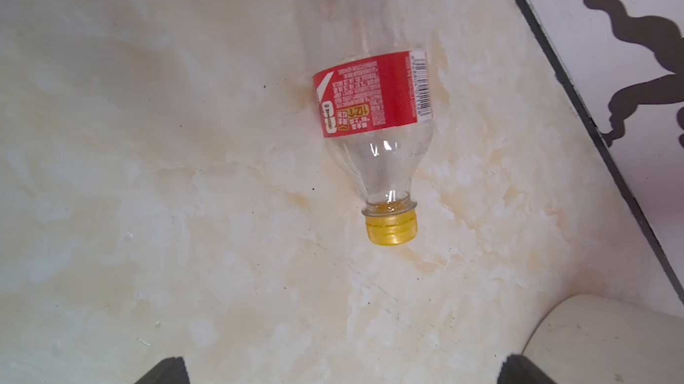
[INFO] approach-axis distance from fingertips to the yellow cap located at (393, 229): 9 cm
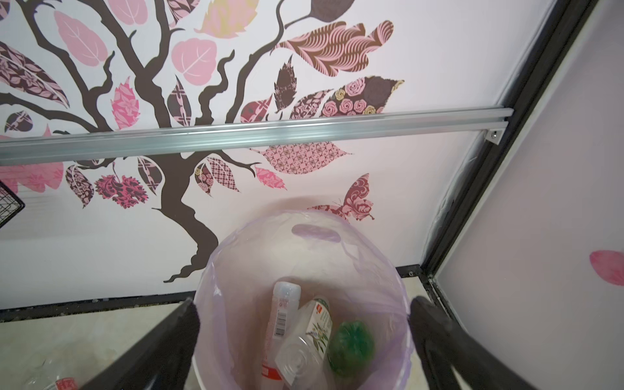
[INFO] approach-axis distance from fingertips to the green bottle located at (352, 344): 14 cm
